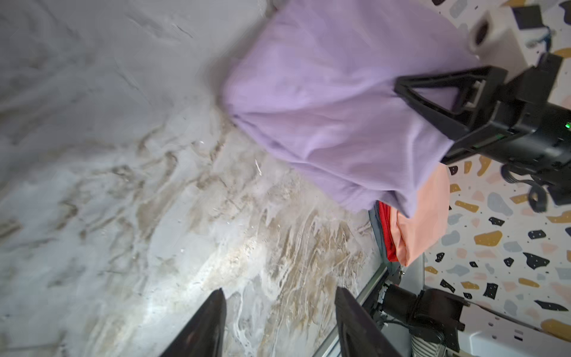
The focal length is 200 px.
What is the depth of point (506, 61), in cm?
19.4
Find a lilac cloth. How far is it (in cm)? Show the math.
Pixel: (312, 99)
Opposite edges: (270, 22), (446, 150)
Size in pixels = √((446 - 270)² + (150 - 22)²) = 218 px
Real size ≈ 21.4 cm
Distance from the camera = focal length × real size / size in pixels = 200 × 21.4 / 218 = 19.6 cm
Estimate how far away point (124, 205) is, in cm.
15.4
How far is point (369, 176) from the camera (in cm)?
19.5
